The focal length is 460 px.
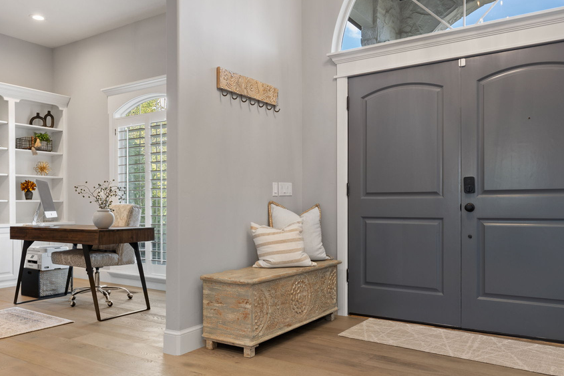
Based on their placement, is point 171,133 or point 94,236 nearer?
point 171,133

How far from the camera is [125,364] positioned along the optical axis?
2.59 m

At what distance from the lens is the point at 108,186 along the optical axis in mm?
5541

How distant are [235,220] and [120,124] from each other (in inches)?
116

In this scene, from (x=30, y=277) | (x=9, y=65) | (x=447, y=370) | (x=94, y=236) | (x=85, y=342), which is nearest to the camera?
(x=447, y=370)

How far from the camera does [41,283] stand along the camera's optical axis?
4466mm

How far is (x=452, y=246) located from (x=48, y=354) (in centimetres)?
285

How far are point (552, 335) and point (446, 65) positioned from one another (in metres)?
2.03

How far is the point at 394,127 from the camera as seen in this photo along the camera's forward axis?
12.0ft

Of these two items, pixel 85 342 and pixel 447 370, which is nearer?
pixel 447 370

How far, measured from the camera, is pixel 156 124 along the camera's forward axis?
17.3 ft

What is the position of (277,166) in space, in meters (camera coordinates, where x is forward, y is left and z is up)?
(3.77, 0.04, 0.18)

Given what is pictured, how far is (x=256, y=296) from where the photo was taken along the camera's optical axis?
8.99ft

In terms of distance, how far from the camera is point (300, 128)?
13.4 ft

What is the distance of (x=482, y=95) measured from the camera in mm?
3333

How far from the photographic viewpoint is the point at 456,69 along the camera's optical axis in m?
3.43

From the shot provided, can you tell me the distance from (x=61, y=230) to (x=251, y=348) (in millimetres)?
2073

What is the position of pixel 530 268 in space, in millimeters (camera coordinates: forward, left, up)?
(3114, -1692, -547)

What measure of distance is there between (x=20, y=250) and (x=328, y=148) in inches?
155

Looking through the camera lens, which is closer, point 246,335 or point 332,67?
point 246,335

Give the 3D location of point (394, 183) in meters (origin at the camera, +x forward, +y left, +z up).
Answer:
(3.63, -0.89, 0.04)

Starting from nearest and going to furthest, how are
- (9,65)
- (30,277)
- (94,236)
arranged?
(94,236)
(30,277)
(9,65)

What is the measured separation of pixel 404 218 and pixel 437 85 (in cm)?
104
